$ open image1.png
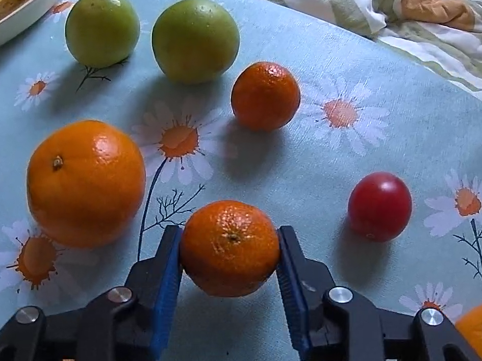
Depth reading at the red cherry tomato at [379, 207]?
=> 0.125 m, roughly.
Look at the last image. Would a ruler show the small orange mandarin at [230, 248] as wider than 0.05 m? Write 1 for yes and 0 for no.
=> 0
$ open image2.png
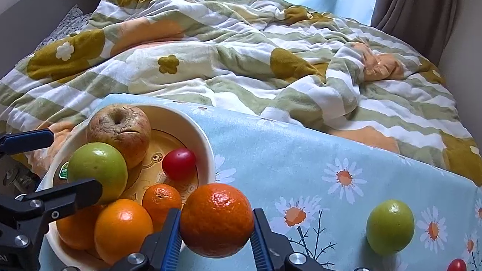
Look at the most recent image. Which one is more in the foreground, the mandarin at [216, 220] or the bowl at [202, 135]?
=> The mandarin is closer to the camera.
